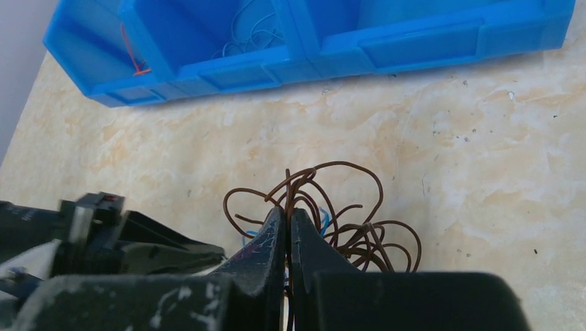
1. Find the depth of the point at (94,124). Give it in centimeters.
47.9 centimeters.
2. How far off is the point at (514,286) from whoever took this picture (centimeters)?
17.9 centimeters.
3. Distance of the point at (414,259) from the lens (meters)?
0.210 meters.
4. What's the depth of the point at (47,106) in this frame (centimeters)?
58.1 centimeters.
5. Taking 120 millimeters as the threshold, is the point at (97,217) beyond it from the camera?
Yes.
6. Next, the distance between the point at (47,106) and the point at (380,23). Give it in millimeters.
592 millimeters.
